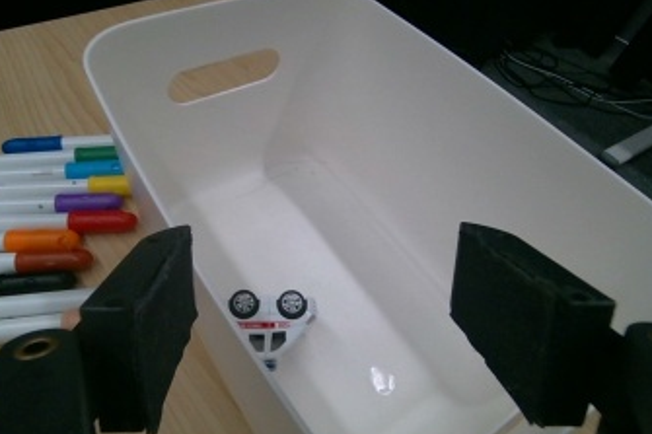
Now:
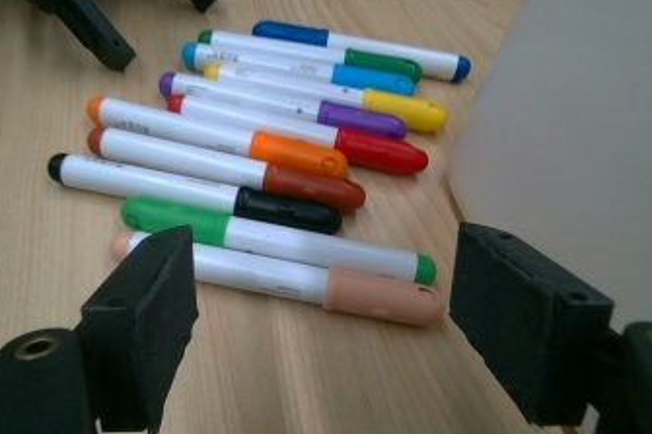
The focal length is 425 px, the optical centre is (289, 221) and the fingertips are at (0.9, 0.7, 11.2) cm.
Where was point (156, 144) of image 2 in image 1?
out of view
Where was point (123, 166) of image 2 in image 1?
out of view
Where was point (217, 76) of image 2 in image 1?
out of view
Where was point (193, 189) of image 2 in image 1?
out of view
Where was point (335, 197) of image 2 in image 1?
[69, 263]
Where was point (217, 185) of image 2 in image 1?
out of view
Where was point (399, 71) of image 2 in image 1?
[114, 157]
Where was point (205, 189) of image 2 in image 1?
out of view
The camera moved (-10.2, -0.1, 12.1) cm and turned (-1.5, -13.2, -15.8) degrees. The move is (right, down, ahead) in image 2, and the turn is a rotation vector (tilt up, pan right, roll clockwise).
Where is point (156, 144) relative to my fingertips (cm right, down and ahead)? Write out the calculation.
In image 1: out of view, so can't triangulate
Depth ≈ 19.9 cm
Right of the camera = (x - centre x) · depth / focal length = (156 - 289) · 19.9 / 425 = -6.2 cm
Down from the camera = (y - centre y) · depth / focal length = (144 - 221) · 19.9 / 425 = -3.6 cm
Offset = (right, down, depth) - fingertips = (-6.2, -3.6, 19.9) - (0.9, 0.7, 11.2) = (-7.1, -4.3, 8.7) cm
Between the fingers? no
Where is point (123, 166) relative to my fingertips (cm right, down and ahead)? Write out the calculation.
In image 1: out of view, so can't triangulate
Depth ≈ 19.0 cm
Right of the camera = (x - centre x) · depth / focal length = (123 - 289) · 19.0 / 425 = -7.4 cm
Down from the camera = (y - centre y) · depth / focal length = (166 - 221) · 19.0 / 425 = -2.5 cm
Offset = (right, down, depth) - fingertips = (-7.4, -2.5, 19.0) - (0.9, 0.7, 11.2) = (-8.3, -3.2, 7.8) cm
Between the fingers? no
